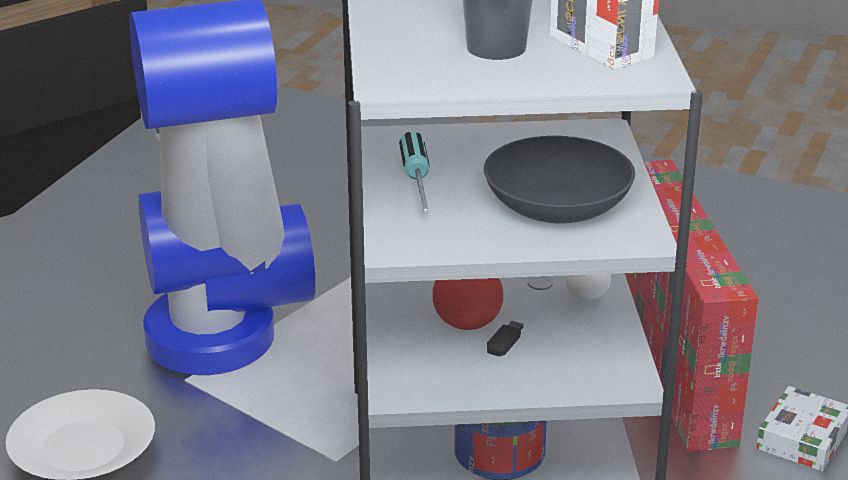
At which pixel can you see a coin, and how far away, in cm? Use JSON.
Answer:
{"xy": [540, 282], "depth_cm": 149.4}

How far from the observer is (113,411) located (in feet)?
5.158

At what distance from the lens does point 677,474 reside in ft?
4.925

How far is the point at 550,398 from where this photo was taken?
4.391ft

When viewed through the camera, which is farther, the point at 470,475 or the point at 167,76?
the point at 470,475

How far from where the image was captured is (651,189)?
1.355 meters

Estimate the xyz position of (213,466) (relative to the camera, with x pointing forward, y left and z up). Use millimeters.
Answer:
(1513, 203, -218)

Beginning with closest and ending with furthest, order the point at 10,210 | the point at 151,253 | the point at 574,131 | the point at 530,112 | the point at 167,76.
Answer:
the point at 530,112 → the point at 167,76 → the point at 574,131 → the point at 151,253 → the point at 10,210

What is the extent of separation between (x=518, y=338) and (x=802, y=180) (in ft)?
7.635

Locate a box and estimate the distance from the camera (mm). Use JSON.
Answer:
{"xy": [804, 428], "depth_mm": 1519}

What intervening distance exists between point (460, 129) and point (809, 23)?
3.072 metres

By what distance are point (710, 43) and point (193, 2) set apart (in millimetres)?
1476

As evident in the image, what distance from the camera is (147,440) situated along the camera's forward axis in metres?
1.518

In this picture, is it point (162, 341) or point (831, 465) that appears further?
point (162, 341)

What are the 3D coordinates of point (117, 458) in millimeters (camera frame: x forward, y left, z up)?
(1512, 295, -211)

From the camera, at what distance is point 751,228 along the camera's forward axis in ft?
6.242

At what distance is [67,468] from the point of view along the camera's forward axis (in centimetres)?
150.5

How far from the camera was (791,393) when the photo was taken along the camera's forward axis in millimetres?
1568

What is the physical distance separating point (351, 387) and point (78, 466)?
289 millimetres
